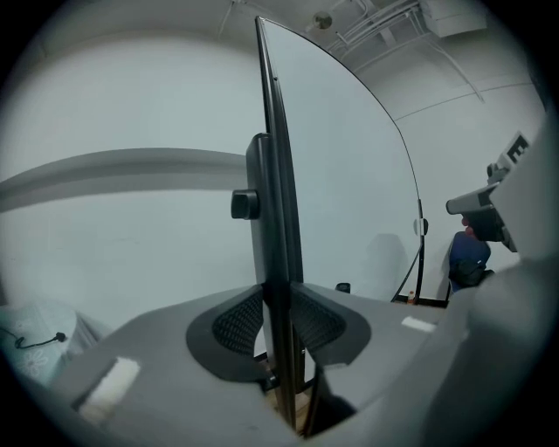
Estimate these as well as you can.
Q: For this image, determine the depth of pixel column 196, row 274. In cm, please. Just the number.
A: 57.1
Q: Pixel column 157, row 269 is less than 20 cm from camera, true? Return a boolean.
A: False
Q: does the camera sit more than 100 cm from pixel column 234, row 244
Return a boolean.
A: False
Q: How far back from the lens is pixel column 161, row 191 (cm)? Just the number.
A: 50.5
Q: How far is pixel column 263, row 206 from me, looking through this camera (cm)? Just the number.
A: 10.5
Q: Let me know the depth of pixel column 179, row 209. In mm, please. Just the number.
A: 554
